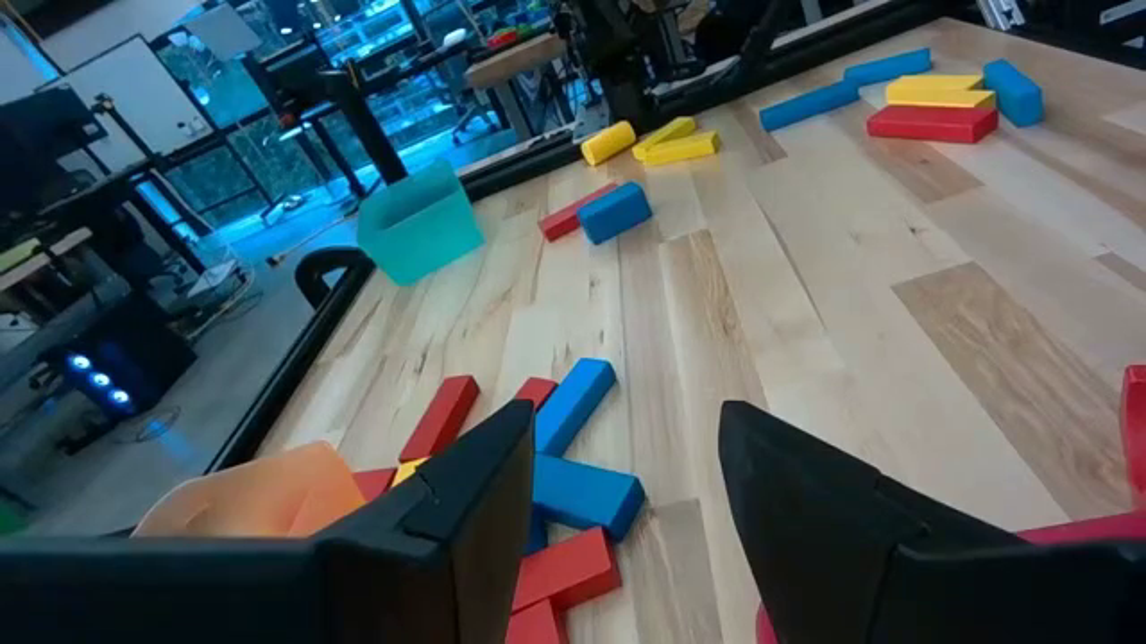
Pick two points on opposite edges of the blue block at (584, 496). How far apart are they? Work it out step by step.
Physical span ≈ 3.1 cm
Opposite edges: (578, 526), (592, 467)
Span in the image = √((592 − 578)² + (526 − 467)²) = 61 px
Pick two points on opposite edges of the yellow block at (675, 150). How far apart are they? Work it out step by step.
Physical span ≈ 8.3 cm
Opposite edges: (644, 158), (719, 140)
Span in the image = √((719 − 644)² + (158 − 140)²) = 77 px
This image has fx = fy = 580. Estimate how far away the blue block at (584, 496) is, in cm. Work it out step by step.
Distance = focal length × physical span ÷ span in the image = 580 × 3.1 ÷ 61 = 29.5 cm
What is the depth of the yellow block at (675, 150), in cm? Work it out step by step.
Distance = focal length × physical span ÷ span in the image = 580 × 8.3 ÷ 77 = 62.5 cm
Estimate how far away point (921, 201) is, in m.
0.388
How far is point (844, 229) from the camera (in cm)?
39.8
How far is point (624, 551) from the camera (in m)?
0.269
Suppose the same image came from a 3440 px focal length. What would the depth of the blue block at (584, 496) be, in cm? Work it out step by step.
Distance = focal length × physical span ÷ span in the image = 3440 × 3.1 ÷ 61 = 174.8 cm
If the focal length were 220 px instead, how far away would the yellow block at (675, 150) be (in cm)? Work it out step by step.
Distance = focal length × physical span ÷ span in the image = 220 × 8.3 ÷ 77 = 23.7 cm
